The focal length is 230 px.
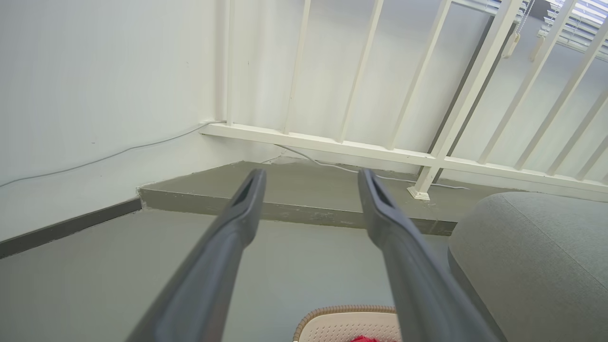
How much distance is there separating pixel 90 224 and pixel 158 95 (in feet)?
1.336

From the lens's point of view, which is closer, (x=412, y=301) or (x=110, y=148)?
(x=412, y=301)

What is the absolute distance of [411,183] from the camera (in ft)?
3.413

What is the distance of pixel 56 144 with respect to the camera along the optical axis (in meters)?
0.486

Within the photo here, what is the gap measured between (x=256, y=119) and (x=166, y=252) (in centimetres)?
53.4

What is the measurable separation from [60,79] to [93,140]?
15.1 cm

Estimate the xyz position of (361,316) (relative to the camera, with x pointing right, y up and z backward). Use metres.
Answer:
(0.110, -0.289, -0.428)

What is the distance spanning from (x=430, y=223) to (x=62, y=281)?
41.83 inches

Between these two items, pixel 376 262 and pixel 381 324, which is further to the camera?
pixel 376 262

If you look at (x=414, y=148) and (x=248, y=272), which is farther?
(x=414, y=148)

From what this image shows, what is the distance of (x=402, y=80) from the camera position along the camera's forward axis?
97.2 cm

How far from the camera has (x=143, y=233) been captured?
0.644 metres

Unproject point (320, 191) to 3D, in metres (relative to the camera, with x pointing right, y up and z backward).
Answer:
(0.065, -0.104, -0.856)

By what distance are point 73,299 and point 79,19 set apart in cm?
57.8

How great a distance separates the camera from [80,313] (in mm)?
443

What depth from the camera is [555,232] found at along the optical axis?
1.449 ft

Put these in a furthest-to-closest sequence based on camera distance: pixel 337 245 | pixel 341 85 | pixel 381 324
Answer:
pixel 341 85, pixel 337 245, pixel 381 324

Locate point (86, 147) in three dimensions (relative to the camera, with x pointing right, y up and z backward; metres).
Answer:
(-0.519, 0.038, -0.534)

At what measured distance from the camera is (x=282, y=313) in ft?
1.742

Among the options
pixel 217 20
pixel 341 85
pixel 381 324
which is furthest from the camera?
pixel 341 85

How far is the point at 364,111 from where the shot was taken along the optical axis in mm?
1028

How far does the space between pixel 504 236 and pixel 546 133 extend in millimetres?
720

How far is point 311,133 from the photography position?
1.059 m
